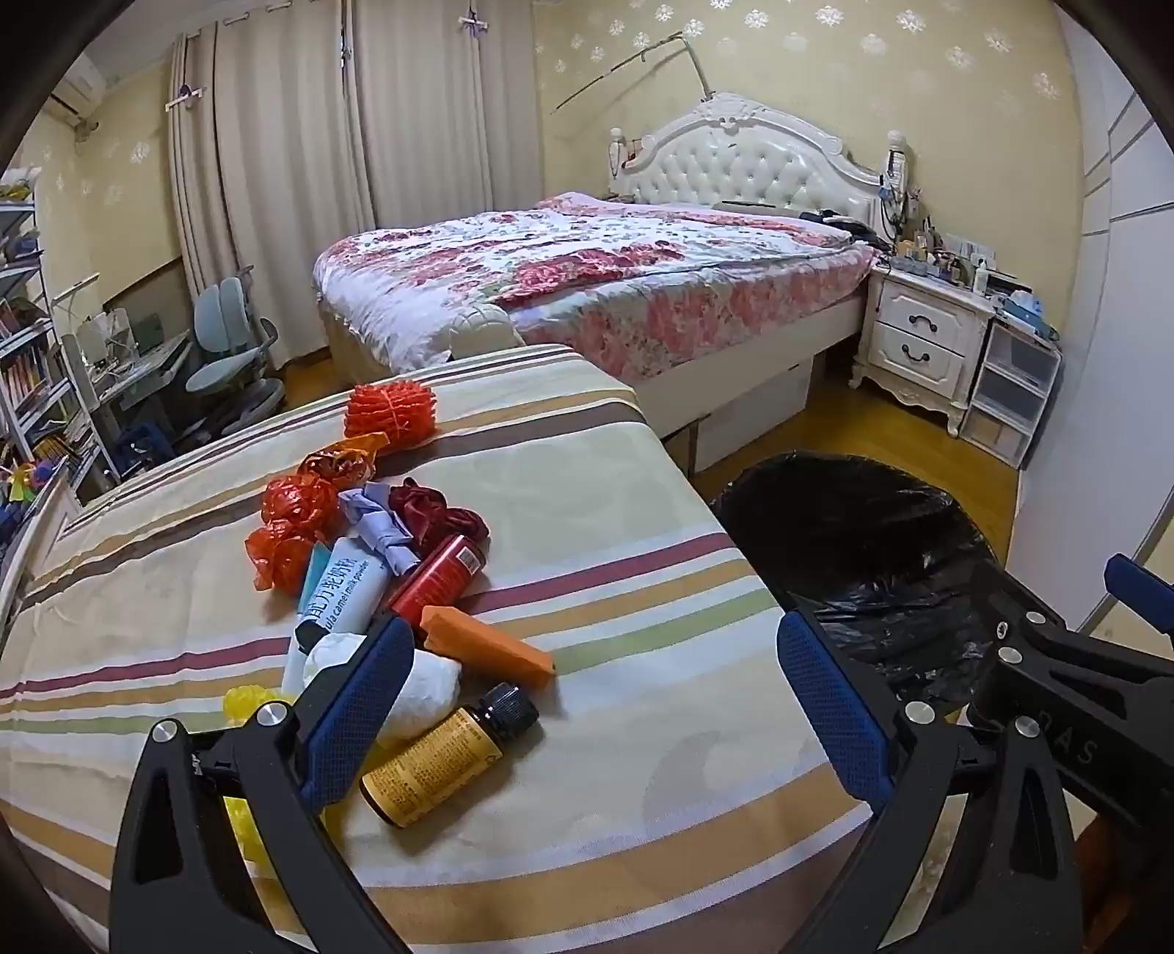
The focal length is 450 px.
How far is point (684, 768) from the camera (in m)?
0.14
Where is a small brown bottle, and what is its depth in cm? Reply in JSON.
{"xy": [467, 743], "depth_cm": 13.1}
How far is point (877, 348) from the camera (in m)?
1.48
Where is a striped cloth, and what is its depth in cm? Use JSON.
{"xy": [674, 806], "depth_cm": 12.8}
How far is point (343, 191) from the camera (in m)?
1.90
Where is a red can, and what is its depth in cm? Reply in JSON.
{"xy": [450, 568], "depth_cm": 19.2}
